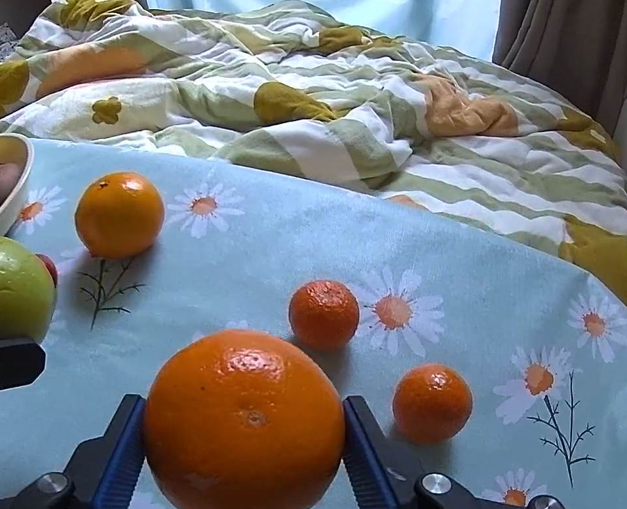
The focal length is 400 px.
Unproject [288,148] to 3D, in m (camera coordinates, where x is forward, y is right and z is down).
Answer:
(0.520, -0.029, -0.140)

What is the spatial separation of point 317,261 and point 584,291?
20.1 cm

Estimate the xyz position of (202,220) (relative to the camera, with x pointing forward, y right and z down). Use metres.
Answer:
(0.268, -0.075, -0.024)

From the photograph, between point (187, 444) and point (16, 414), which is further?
point (16, 414)

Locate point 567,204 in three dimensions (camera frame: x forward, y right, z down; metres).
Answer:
(0.579, 0.433, -0.097)

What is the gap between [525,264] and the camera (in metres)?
0.260

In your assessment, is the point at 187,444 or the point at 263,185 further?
the point at 263,185

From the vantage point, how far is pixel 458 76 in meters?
0.891

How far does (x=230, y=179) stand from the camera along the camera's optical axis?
0.979 feet

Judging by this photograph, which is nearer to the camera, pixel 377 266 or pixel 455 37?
pixel 377 266

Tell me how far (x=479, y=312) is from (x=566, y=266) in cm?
10.0

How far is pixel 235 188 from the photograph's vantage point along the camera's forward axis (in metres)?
0.292

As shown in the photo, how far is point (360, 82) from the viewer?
82.5cm

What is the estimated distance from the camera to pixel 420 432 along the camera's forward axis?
0.538 ft

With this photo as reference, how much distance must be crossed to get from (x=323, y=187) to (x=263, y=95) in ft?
1.467

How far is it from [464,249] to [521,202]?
0.410 meters

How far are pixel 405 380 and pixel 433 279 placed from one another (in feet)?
0.289

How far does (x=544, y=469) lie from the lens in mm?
168

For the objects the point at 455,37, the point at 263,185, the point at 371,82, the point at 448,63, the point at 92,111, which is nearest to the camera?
the point at 263,185

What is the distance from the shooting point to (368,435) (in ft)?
0.307

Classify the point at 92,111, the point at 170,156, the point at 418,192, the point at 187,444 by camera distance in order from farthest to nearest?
the point at 92,111, the point at 418,192, the point at 170,156, the point at 187,444

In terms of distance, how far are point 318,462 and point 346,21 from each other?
1.493 metres

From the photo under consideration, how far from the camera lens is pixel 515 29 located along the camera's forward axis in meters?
1.009
